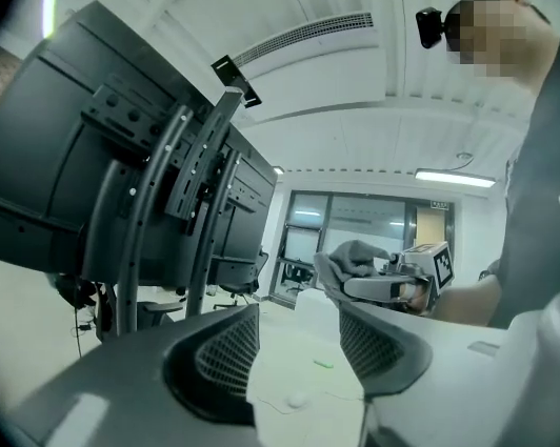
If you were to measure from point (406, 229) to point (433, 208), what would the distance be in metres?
0.73

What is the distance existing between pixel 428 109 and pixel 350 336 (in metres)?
2.06

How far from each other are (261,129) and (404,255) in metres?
2.74

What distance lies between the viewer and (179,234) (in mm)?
490

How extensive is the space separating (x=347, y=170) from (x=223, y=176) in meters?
3.06

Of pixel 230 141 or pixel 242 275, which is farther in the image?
pixel 242 275

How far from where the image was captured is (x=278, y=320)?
2.53 meters

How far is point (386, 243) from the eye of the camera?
8.911 ft

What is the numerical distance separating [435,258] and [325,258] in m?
0.16

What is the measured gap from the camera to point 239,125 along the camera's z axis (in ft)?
7.42

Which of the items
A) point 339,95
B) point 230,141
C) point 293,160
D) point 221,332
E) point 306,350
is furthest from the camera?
point 293,160

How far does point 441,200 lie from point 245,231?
3.59m

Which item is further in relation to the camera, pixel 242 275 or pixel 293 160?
pixel 293 160

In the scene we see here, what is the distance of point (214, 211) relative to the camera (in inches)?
19.40

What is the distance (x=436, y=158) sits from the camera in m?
1.69

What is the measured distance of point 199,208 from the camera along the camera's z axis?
0.54 meters

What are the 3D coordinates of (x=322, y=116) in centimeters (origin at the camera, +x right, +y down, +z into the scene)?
(47.0, -126.7, 162.6)

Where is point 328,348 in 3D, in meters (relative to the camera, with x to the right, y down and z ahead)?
(0.632, 1.731, 1.768)

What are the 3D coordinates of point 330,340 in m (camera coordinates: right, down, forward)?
(0.719, 1.781, 1.997)

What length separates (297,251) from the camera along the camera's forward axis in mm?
3552

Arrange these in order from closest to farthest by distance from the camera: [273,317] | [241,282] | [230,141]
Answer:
1. [230,141]
2. [241,282]
3. [273,317]

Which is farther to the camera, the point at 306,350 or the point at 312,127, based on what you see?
the point at 312,127

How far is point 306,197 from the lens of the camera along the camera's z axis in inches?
149.75
